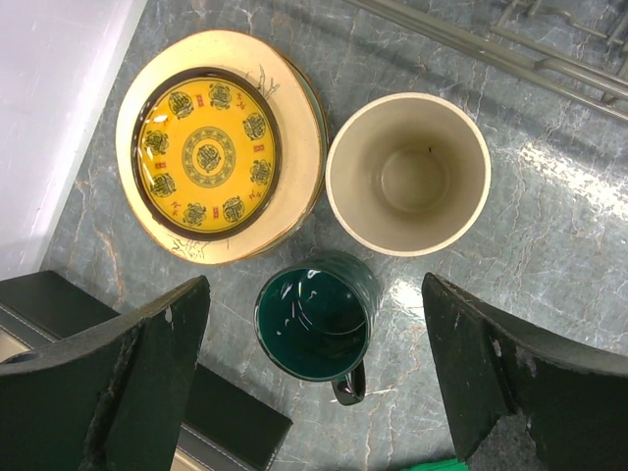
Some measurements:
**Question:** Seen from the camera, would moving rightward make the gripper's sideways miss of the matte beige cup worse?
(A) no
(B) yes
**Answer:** A

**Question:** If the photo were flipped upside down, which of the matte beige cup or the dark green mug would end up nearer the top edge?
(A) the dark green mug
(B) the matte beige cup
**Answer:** A

